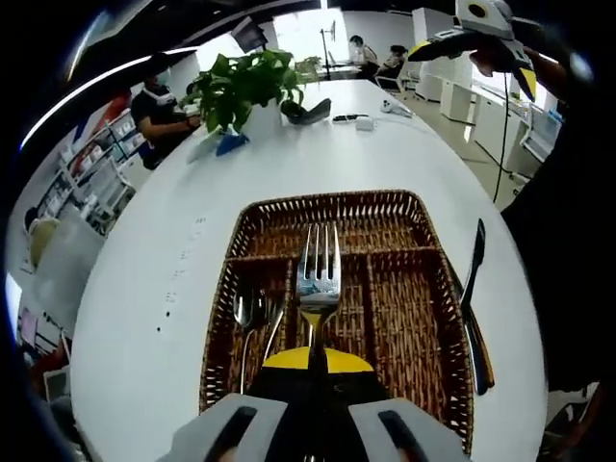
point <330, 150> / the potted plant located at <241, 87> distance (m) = 0.297
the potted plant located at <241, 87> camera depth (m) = 0.361
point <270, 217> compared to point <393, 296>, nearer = point <393, 296>
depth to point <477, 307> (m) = 0.195
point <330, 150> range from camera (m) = 0.445
